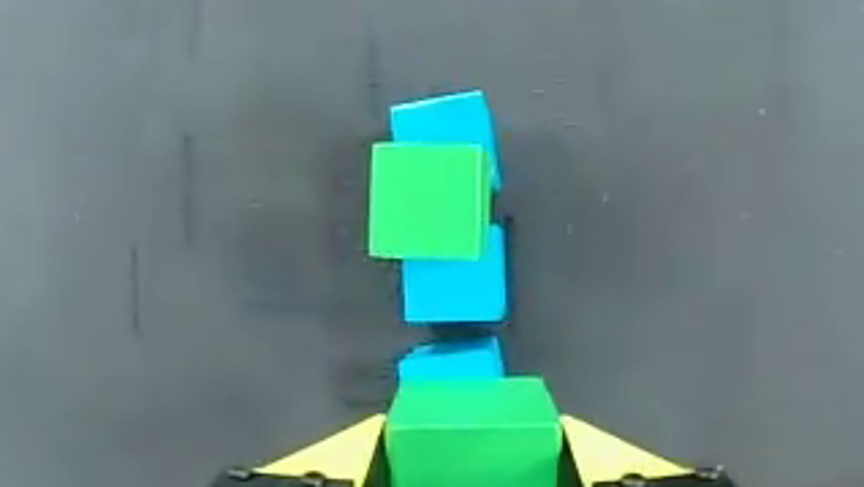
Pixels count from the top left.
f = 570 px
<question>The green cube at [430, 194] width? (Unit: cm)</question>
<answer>3.2 cm.</answer>
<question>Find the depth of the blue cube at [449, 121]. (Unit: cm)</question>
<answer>18.1 cm.</answer>
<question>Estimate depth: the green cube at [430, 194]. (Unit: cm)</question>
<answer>15.0 cm.</answer>
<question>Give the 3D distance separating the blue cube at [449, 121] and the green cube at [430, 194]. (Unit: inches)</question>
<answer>1.5 in.</answer>
